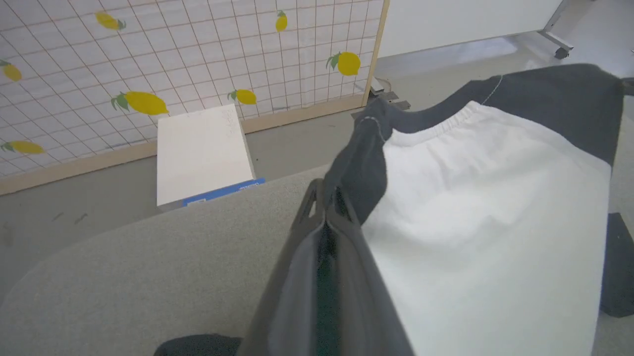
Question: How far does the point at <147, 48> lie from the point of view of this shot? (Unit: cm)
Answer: 53.5

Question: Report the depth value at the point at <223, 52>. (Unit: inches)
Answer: 23.8

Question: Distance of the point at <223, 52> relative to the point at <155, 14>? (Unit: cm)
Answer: 15.6

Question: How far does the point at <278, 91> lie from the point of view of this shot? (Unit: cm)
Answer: 75.7

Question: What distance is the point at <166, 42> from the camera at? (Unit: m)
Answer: 0.540

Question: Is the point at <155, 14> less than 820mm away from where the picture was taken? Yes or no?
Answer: Yes

